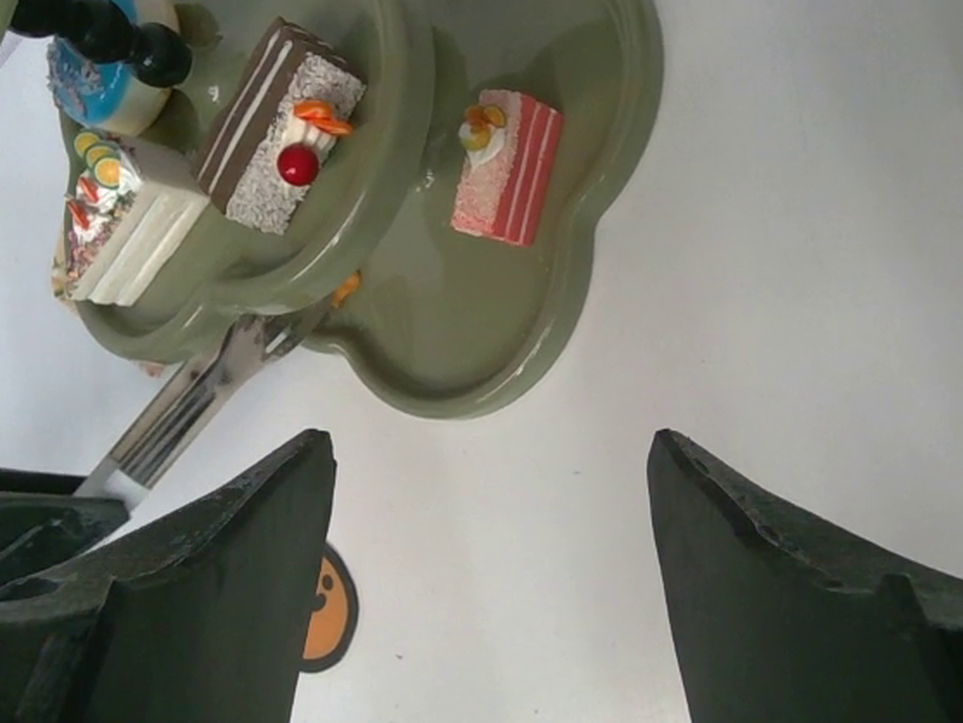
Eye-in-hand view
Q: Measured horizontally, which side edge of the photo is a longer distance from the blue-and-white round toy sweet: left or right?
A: Right
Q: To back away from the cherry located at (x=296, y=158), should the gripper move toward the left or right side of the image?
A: Right
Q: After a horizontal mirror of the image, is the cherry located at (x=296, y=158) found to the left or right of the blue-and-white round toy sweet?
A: Left
